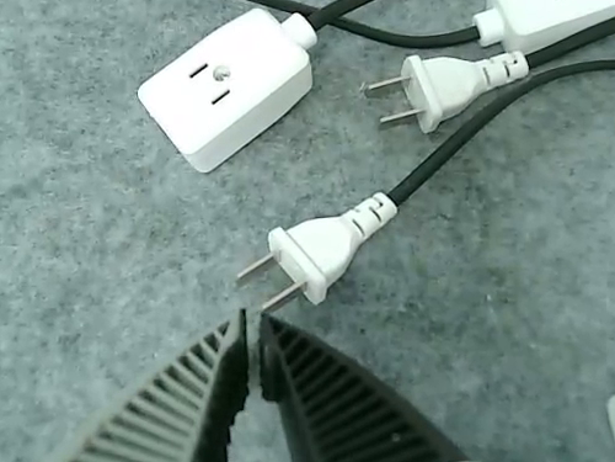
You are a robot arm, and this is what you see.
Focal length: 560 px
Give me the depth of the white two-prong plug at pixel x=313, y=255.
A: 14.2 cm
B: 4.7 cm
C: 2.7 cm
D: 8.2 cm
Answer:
A
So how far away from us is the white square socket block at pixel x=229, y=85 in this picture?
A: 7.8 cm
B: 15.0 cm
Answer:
B
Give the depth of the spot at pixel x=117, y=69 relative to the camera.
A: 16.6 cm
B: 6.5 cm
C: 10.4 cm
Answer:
A
